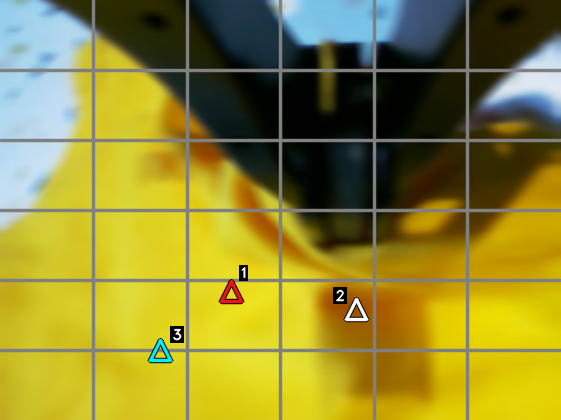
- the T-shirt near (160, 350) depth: 185 mm.
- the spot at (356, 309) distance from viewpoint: 166 mm.
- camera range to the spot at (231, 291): 178 mm.
